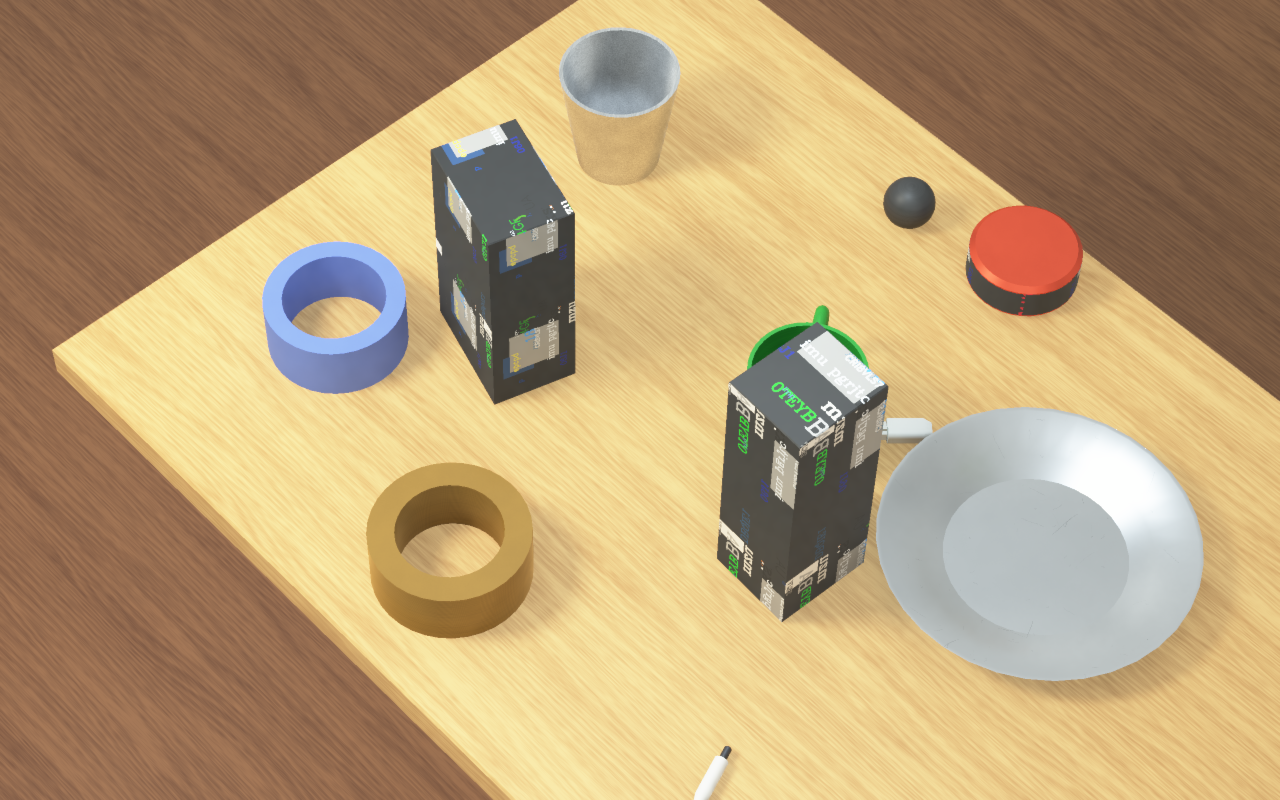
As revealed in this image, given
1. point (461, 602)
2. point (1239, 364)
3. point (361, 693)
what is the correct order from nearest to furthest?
point (461, 602)
point (361, 693)
point (1239, 364)

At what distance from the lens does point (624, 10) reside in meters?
2.400

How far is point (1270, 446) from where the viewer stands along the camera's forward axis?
2.156 m

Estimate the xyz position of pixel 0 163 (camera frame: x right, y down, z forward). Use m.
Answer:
(-0.670, -0.248, 3.116)

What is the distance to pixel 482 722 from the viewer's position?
2.010 metres

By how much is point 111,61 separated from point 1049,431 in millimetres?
1425

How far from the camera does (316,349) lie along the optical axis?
2.133 m

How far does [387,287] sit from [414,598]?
0.875 ft

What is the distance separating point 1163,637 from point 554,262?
0.491m

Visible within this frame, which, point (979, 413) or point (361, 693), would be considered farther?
point (361, 693)

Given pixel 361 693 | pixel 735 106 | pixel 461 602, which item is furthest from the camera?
pixel 361 693

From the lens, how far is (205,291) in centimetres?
222.3

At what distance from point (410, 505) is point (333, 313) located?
0.705ft

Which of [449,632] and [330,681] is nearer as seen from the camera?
[449,632]

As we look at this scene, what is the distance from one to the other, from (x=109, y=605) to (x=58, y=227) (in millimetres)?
469

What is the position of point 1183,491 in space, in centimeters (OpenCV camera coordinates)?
(38.4, 6.5, 210.1)

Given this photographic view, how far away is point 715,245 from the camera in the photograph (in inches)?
88.88

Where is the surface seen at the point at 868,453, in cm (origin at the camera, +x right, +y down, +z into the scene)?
(15.1, 3.5, 197.0)

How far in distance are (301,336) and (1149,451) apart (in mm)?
613

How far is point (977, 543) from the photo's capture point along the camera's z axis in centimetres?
209.7

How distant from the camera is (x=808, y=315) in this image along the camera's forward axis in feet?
7.281

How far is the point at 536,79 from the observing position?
2.354 meters

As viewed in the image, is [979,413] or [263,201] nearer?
[979,413]
